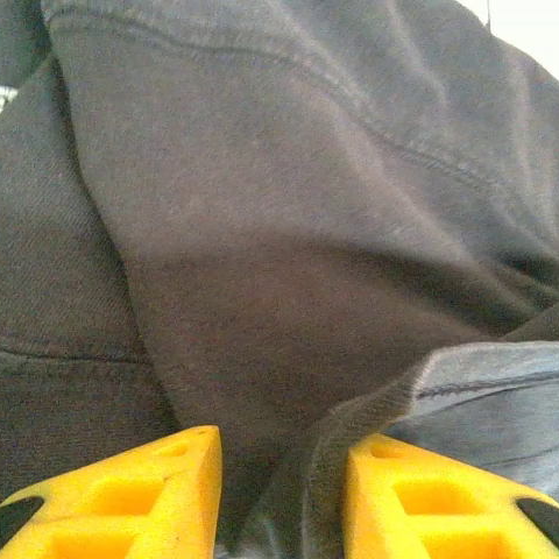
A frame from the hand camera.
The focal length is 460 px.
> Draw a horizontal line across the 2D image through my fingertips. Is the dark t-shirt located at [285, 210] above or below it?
Above.
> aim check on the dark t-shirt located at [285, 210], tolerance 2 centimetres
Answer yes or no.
No.
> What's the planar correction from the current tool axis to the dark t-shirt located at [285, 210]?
Right 0.002 metres / up 0.031 metres.
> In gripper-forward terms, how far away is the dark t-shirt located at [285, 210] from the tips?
Around 0.063 metres.
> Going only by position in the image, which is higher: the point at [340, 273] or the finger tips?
The point at [340, 273].
